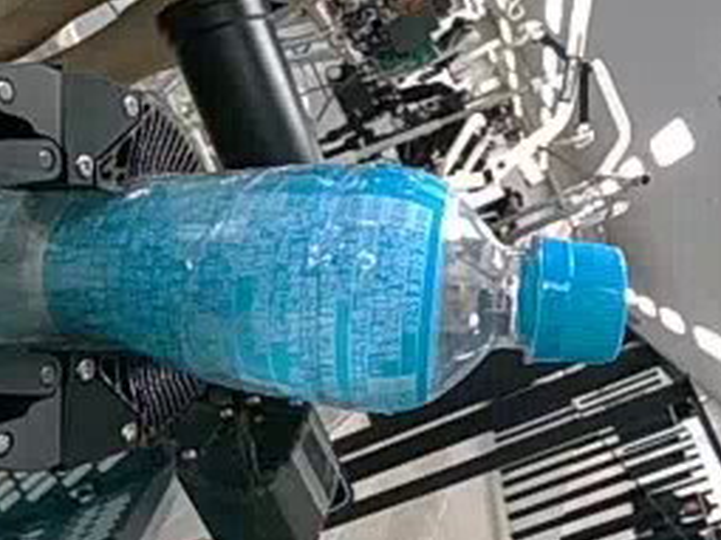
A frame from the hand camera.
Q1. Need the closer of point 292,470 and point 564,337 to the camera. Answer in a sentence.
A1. In the depth comparison of point 292,470 and point 564,337, the closer one is point 564,337.

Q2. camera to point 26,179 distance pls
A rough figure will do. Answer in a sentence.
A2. Point 26,179 is at a depth of 12 cm.

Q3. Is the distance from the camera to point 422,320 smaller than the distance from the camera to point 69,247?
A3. Yes

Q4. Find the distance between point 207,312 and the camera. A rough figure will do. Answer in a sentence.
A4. The distance from the camera to point 207,312 is 13 cm.

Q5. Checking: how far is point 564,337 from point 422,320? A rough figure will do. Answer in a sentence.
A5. The actual distance between point 564,337 and point 422,320 is close to 4 cm.

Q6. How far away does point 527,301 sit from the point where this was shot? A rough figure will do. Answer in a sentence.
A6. The distance between the camera and point 527,301 comes out to 13 cm.

